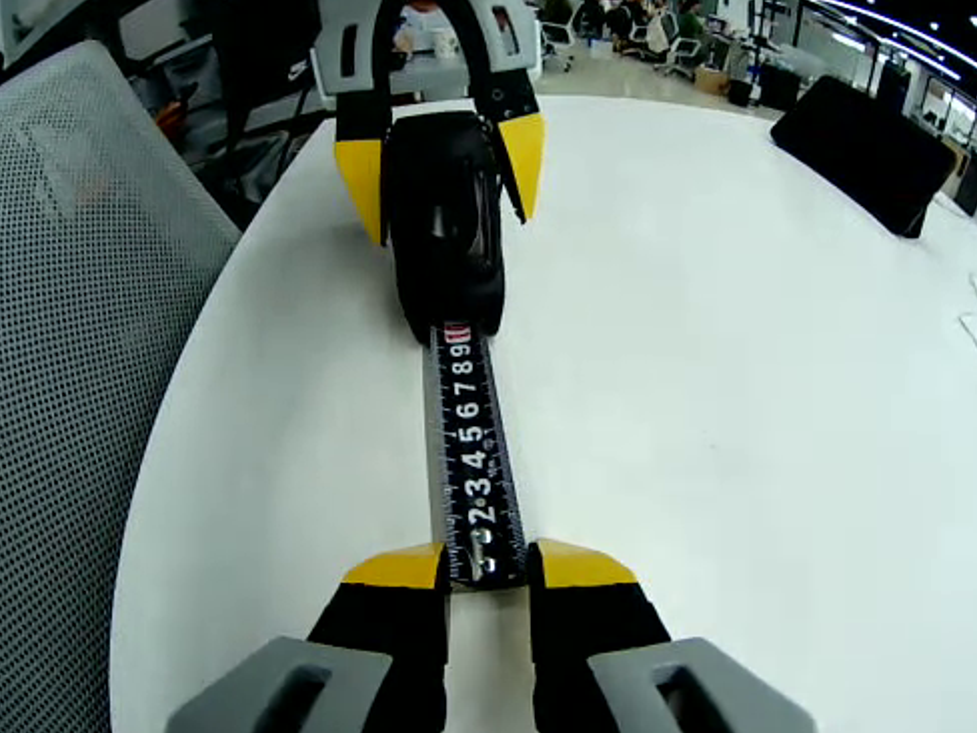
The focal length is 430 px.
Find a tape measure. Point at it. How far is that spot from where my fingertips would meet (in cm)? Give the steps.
Where the fingertips would meet: at (490, 540), depth ≈ 12.5 cm
Tape measure: at (485, 539), depth ≈ 11.9 cm
Ahead = object depth − fingertip depth = 11.9 − 12.5 = -0.6 cm
Right of the fingertips ≈ -0.2 cm
Down from the fingertips ≈ -0.3 cm
Distance = √(ahead² + right² + down²) = √((-0.6)² + (-0.2)² + (-0.3)²) = 0.7 cm
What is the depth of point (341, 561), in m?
0.122
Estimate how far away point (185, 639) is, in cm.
9.6
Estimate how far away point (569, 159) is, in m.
0.322
